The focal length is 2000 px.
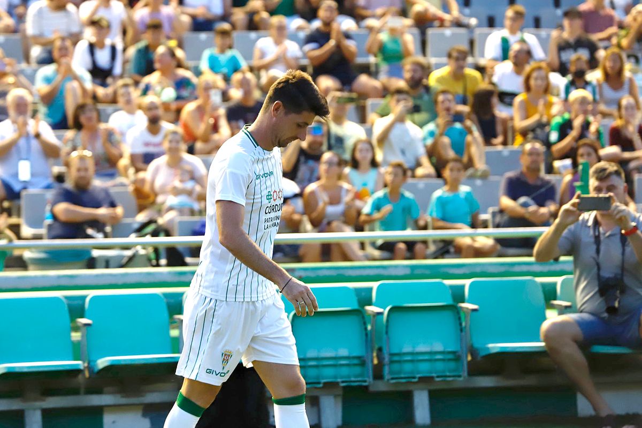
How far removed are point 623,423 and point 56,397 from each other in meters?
3.44

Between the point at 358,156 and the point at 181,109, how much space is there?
10.3 ft

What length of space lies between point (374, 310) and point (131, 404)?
158cm

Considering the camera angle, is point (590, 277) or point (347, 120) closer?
point (590, 277)

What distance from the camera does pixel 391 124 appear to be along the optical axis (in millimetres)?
18297

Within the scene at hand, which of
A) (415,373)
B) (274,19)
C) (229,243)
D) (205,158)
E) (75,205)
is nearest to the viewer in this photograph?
(229,243)

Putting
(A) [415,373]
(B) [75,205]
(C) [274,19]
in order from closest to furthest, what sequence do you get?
(A) [415,373]
(B) [75,205]
(C) [274,19]

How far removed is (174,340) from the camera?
41.3 ft

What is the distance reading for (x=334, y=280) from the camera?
44.4 feet

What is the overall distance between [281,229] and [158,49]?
4.34 m

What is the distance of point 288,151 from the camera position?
1716cm

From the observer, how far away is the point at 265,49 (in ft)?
69.7

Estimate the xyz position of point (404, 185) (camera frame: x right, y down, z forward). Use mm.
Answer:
(726, -252, 17422)

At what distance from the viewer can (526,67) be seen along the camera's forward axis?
21.5m

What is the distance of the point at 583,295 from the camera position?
12477mm

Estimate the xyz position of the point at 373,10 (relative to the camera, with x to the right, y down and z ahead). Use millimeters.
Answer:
(638, -2488, 24422)

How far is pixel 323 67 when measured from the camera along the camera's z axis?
21.3 m

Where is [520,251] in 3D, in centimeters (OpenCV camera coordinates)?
(157, 30, 1572)

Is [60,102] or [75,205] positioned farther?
[60,102]

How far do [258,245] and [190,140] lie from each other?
35.1 ft

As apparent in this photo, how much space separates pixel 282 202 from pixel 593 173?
4654 millimetres

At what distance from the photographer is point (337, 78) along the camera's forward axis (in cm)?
2130

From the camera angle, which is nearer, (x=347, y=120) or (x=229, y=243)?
(x=229, y=243)
